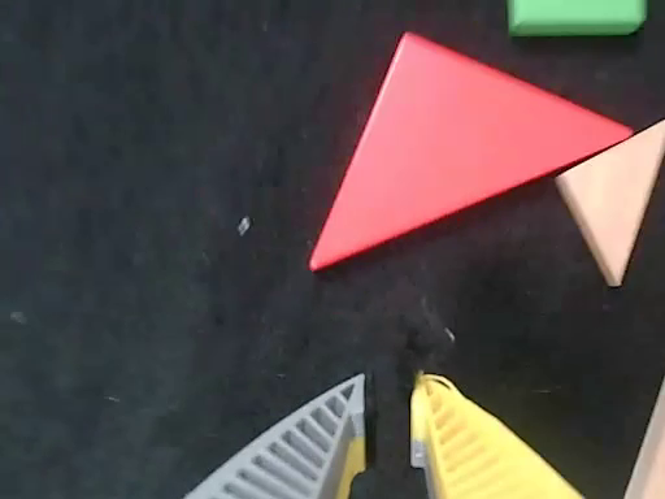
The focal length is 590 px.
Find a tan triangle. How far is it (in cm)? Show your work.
Pixel: (618, 195)
Edges: (560, 174), (646, 203)
Span in the image = √((646 − 560)² + (203 − 174)²) = 91 px
Real span ≈ 2.4 cm
Depth = focal length × real span ÷ span in the image = 590 × 2.4 ÷ 91 = 15.6 cm
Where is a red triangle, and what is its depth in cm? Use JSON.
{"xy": [455, 150], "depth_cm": 15.5}
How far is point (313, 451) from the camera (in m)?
0.10
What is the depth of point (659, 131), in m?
0.16
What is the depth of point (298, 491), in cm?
9.4
